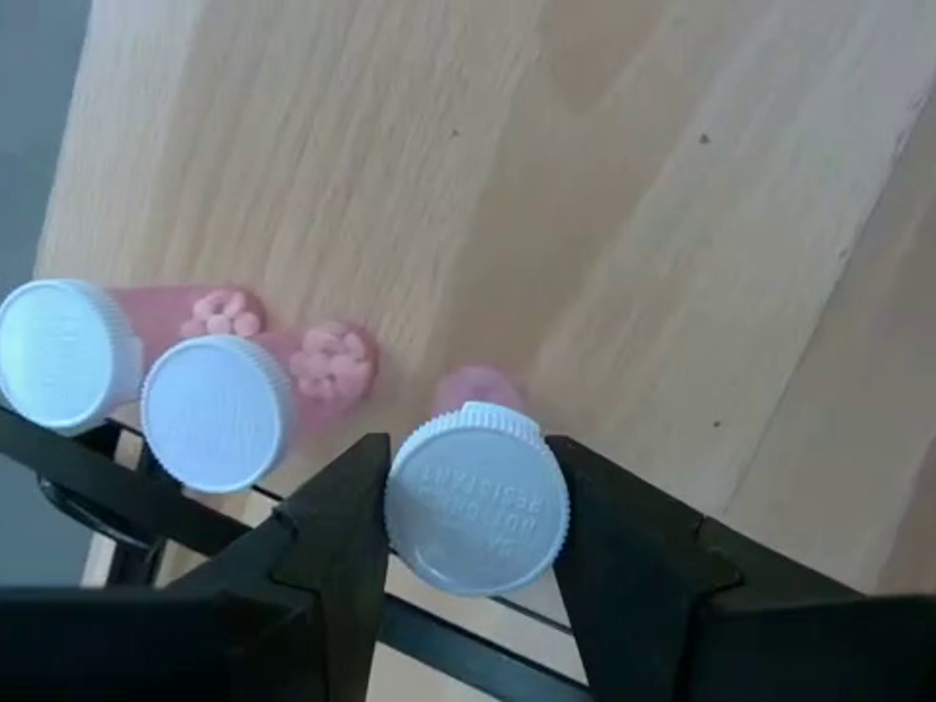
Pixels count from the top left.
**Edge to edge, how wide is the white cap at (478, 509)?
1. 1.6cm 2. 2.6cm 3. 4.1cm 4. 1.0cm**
2

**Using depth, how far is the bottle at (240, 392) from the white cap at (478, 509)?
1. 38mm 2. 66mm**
2

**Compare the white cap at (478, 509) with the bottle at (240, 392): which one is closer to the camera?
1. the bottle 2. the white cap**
2

